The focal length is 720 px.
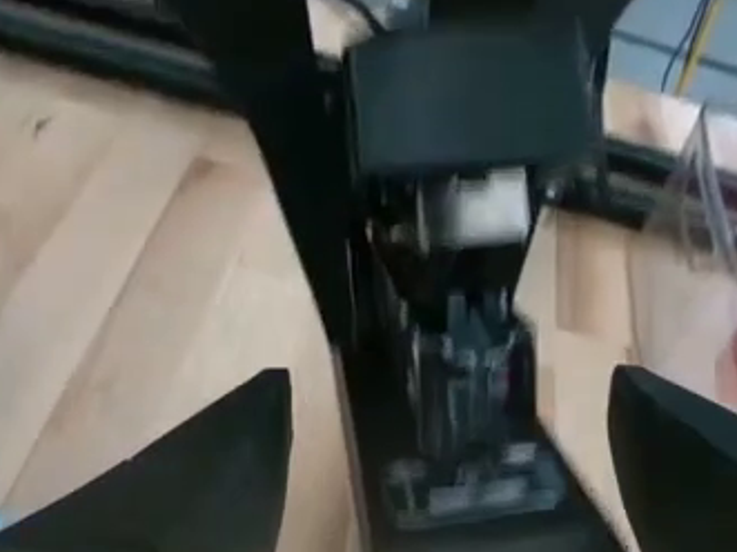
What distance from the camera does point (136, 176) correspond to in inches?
16.58

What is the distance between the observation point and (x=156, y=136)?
0.447 m

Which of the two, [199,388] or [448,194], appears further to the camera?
[199,388]

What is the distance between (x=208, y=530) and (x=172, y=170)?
38.5cm

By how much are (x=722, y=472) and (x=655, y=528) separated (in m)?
0.018

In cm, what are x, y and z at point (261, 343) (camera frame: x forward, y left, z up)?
(36.4, 5.3, -3.4)

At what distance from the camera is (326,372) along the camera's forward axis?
359 millimetres

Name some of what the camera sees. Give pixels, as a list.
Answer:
- black stapler (459, 314)

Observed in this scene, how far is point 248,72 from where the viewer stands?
11.3cm

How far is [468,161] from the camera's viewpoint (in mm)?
83

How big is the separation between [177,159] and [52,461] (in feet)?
0.654

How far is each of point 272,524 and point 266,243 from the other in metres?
0.322

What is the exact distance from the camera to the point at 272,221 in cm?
42.0

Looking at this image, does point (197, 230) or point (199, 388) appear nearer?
point (199, 388)

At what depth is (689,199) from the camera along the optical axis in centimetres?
47.9

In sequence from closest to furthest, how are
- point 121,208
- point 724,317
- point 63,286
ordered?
point 63,286 → point 121,208 → point 724,317

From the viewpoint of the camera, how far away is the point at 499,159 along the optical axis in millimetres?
84

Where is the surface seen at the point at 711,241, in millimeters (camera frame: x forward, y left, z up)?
(479, -231, 23)
